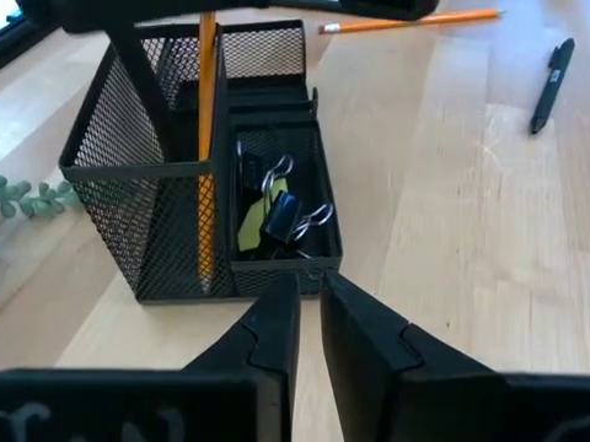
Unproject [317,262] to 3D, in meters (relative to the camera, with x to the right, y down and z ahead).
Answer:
(0.011, 0.020, 0.195)

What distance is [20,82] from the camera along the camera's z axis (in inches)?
13.54

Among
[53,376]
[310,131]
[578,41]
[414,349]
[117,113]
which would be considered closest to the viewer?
[53,376]

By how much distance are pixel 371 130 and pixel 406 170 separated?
1.79 inches

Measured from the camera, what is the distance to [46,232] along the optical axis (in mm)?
235

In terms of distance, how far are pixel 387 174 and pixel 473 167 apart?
5.8 centimetres

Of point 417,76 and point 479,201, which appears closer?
point 479,201

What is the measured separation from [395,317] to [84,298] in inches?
7.33

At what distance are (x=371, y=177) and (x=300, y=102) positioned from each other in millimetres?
88

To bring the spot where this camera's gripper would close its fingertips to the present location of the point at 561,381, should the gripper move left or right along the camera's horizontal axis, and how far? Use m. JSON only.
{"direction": "right", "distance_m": 0.022}

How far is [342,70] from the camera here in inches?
13.99

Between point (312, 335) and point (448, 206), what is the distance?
12.1 centimetres

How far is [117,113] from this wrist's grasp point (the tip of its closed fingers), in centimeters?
12.8

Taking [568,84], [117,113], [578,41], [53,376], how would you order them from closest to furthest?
[53,376] < [117,113] < [568,84] < [578,41]

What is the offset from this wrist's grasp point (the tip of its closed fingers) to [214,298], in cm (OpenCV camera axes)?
(-4.4, 2.1, 9.6)

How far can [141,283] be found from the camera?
0.640 ft

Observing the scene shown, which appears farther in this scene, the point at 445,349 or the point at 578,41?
the point at 578,41

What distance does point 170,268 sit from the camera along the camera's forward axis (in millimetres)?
192

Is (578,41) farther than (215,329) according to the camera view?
Yes

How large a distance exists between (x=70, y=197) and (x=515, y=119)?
0.321 m

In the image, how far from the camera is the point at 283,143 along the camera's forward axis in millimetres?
282

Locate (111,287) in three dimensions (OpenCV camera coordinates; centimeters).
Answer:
(-10.2, 3.7, 21.2)

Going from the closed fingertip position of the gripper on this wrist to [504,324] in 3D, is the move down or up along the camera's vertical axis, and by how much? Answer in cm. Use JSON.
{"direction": "down", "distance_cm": 3.1}

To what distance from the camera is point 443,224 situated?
245 millimetres

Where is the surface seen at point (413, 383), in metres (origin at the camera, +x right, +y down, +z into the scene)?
(0.016, 0.022, 0.056)

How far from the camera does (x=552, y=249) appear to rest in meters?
0.233

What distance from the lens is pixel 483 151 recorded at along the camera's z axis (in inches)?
11.29
